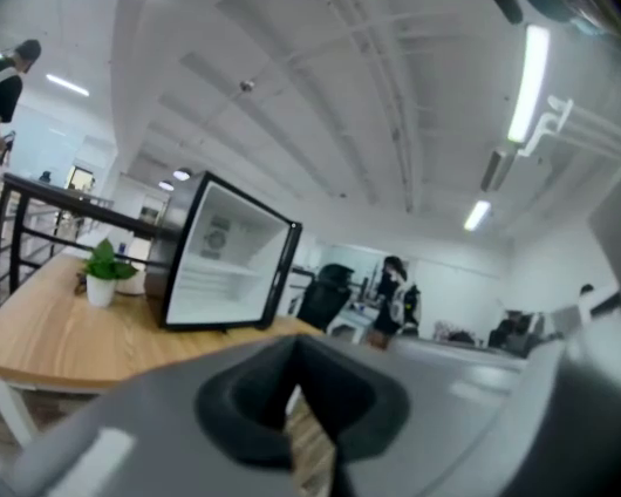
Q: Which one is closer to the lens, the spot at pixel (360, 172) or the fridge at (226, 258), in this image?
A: The fridge at (226, 258) is closer.
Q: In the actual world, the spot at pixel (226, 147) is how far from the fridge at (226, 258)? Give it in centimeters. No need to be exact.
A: Just about 411 centimeters.
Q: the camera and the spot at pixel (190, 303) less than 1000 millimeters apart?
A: Yep
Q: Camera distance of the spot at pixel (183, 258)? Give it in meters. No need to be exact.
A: Its depth is about 0.39 meters.
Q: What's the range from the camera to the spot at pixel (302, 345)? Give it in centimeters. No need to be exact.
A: Close to 10 centimeters.
